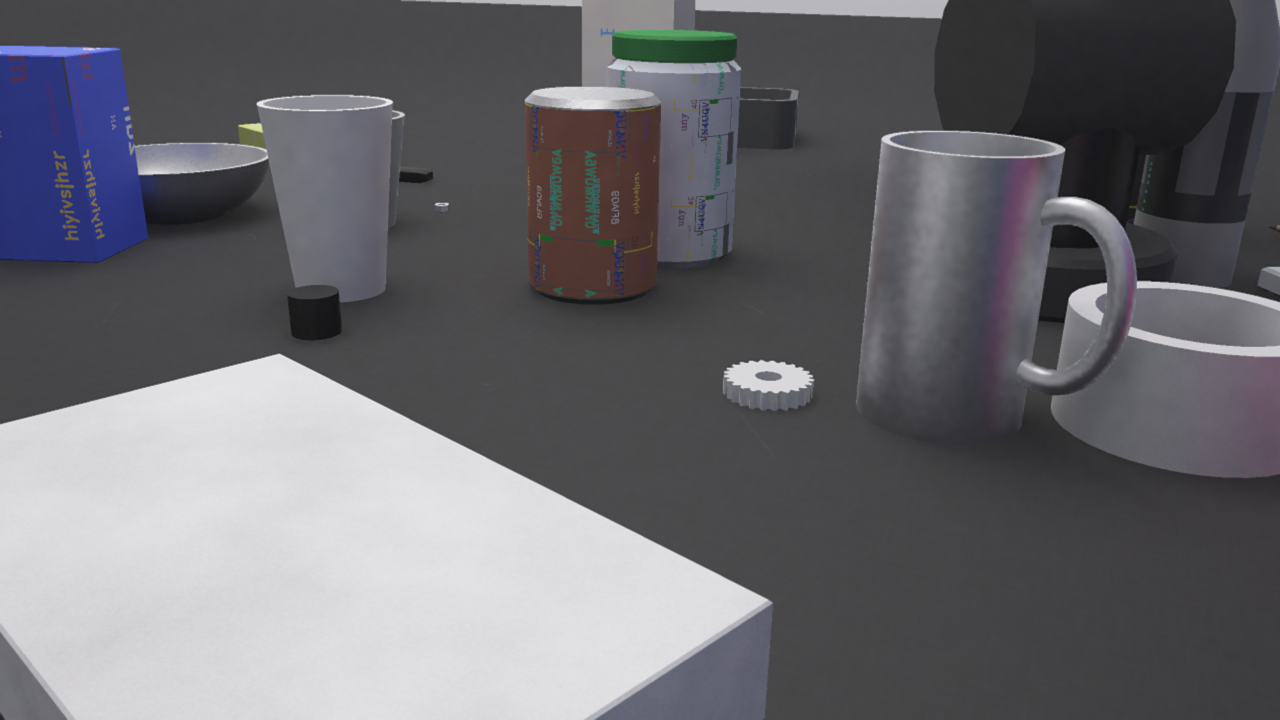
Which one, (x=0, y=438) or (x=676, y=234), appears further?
(x=676, y=234)

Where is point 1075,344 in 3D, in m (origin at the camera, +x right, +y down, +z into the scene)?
(0.174, -0.006, 0.418)

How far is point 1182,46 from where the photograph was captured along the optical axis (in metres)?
0.530

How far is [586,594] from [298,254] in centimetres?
37.7

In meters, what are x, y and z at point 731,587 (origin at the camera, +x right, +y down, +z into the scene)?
(0.022, 0.054, 0.250)

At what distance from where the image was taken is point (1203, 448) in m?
0.386

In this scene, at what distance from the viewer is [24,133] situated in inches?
24.03

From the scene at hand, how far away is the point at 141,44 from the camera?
2.344 m

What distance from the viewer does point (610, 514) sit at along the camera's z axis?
353mm

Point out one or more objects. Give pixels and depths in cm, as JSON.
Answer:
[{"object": "gear", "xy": [768, 385], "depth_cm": 44.5}, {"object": "cup", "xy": [332, 187], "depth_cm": 54.3}]

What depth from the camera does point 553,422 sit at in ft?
1.392

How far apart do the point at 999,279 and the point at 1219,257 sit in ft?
1.034

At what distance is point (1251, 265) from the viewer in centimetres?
68.2

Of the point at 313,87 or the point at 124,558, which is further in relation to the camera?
the point at 313,87

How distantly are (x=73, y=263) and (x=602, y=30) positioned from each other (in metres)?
0.553

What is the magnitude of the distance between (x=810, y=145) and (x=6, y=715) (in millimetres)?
994

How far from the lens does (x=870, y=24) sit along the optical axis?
402.0 cm

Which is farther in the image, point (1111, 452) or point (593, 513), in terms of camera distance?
point (1111, 452)
